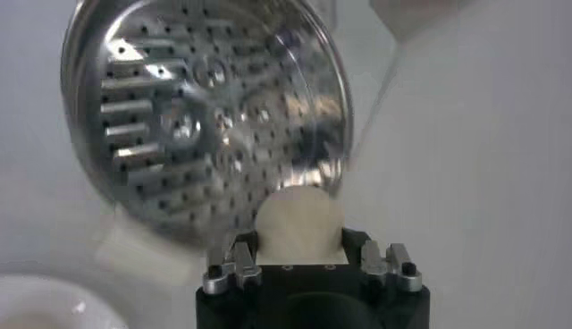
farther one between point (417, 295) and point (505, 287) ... Point (505, 287).
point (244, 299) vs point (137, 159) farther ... Point (137, 159).
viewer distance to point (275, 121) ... 396 millimeters.
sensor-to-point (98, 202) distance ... 402 millimeters.
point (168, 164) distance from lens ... 321 millimeters.
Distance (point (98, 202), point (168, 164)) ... 161 millimeters.
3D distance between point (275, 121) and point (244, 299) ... 284 millimeters.
